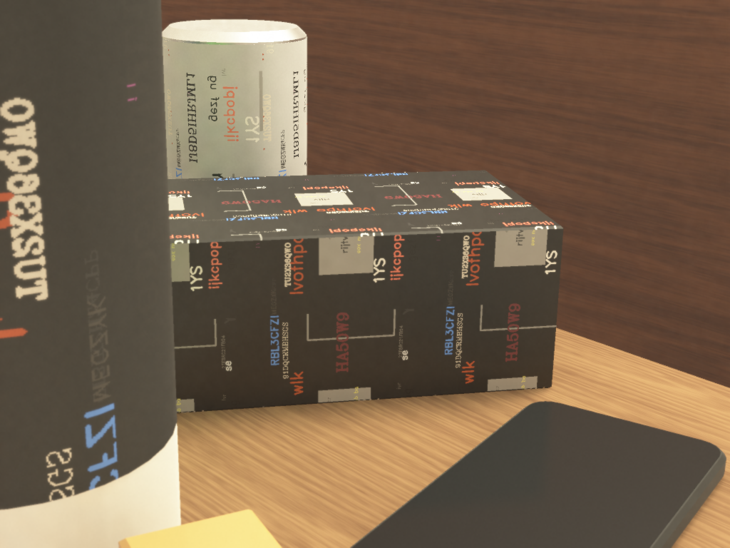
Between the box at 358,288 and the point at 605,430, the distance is 98 mm.
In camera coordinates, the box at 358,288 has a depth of 397 mm.
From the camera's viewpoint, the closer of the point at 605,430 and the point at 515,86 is the point at 605,430.
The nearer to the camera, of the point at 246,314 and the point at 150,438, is the point at 150,438.
